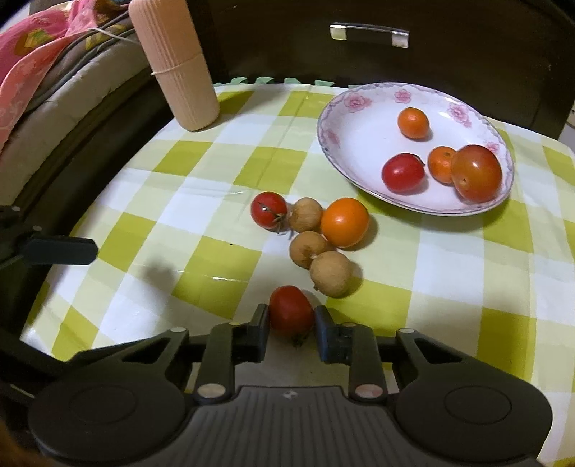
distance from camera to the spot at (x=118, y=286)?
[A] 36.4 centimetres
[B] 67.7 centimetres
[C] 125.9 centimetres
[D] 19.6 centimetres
D
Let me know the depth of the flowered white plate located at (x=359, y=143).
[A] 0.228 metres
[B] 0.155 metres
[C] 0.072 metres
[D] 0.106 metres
A
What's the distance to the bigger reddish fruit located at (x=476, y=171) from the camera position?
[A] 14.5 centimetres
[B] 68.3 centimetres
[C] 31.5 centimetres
A
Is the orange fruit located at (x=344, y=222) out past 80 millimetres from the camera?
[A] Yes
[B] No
A
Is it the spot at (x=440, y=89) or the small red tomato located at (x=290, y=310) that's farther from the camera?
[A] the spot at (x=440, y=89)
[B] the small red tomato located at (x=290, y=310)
A
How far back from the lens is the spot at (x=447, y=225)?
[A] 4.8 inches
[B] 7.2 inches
B
